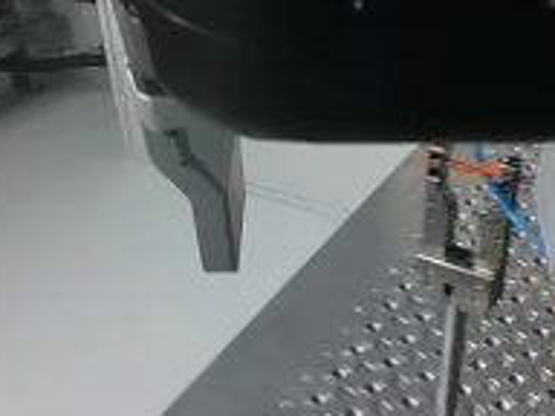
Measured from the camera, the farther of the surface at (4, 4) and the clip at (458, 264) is the surface at (4, 4).
